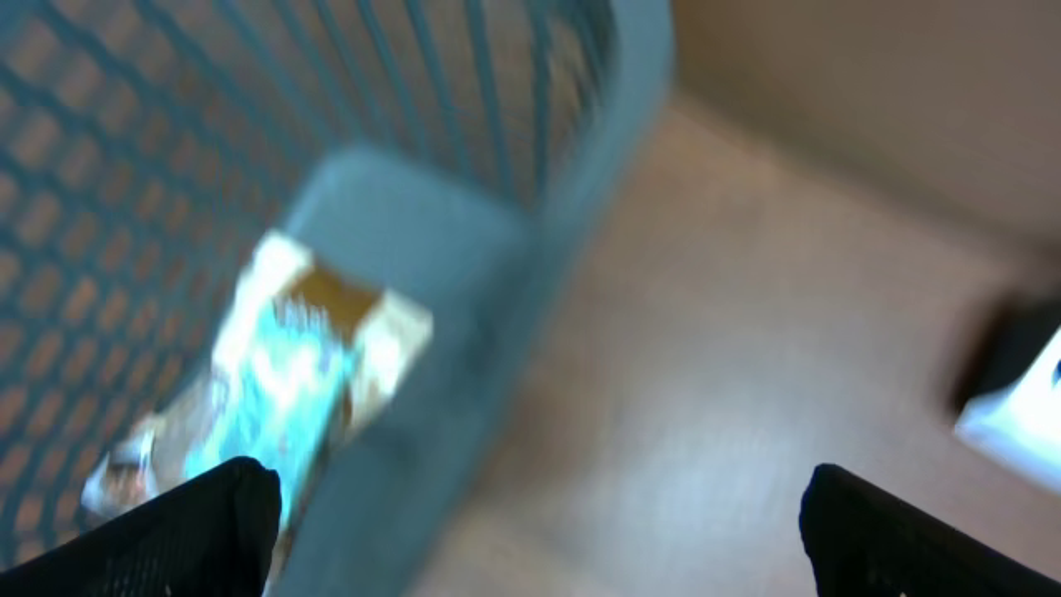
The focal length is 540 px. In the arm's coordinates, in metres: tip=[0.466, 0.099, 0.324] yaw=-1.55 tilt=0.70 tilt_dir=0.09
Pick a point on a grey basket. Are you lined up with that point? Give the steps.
Grey basket: pixel (410, 130)
Spot straight below the gripper: (556, 447)
Offset right in the image: about -0.102 m
Offset up in the image: about 0.220 m
Image right, in the arm's axes = (cos(yaw), sin(yaw)) = (cos(-1.55), sin(-1.55)) = (0.021, -1.000)
Image up, in the arm's axes = (-sin(yaw), cos(yaw)) = (1.000, 0.021)
Move = offset right * image right + offset up * image up = -0.102 * (0.021, -1.000) + 0.220 * (1.000, 0.021) = (0.218, 0.107) m
Goal = tip + move = (0.466, 0.099) + (0.218, 0.107) = (0.684, 0.206) m
Distance to move = sqrt(0.218^2 + 0.107^2) = 0.243 m
Lined up (within 0.02 m)? 0.243 >= 0.02, so no
